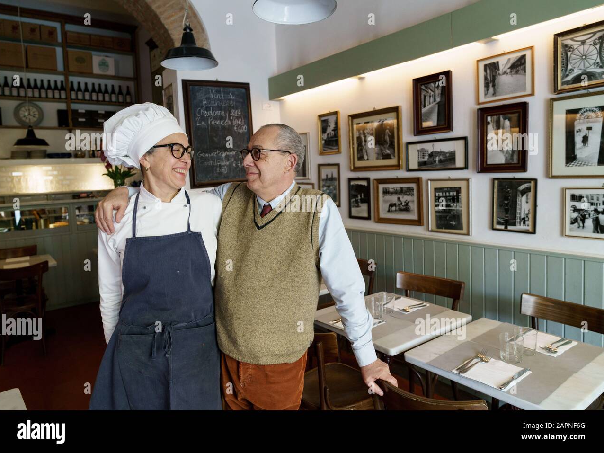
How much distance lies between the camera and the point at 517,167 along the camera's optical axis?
121 inches

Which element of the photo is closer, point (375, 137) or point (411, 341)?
point (411, 341)

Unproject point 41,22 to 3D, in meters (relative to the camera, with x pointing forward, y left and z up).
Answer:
(6.91, 4.21, 3.31)

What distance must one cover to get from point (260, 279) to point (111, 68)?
7467 mm

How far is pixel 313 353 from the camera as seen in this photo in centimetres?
236

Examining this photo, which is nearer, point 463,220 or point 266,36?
point 463,220

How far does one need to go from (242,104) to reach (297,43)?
0.97m

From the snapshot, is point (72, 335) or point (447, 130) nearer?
point (447, 130)

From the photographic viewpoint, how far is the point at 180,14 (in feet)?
15.1

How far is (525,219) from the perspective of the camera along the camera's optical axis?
310cm

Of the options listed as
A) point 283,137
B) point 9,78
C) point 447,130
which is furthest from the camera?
point 9,78

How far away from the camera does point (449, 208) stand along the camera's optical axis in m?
3.62

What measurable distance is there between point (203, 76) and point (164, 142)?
11.8ft

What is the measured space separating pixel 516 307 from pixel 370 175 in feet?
6.09

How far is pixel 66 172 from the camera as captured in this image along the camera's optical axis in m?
7.11

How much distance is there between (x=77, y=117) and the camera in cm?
731

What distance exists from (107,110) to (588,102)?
7436 mm

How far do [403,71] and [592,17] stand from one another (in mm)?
1519

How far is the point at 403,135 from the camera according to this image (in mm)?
3938

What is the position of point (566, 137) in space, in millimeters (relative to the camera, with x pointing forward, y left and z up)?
(2811, -1739, 587)

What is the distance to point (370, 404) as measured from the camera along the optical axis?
258 cm

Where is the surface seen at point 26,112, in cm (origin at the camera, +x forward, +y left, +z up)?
(695, 449, 185)

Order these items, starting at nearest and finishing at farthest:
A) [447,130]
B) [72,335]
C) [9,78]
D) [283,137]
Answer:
[283,137]
[447,130]
[72,335]
[9,78]
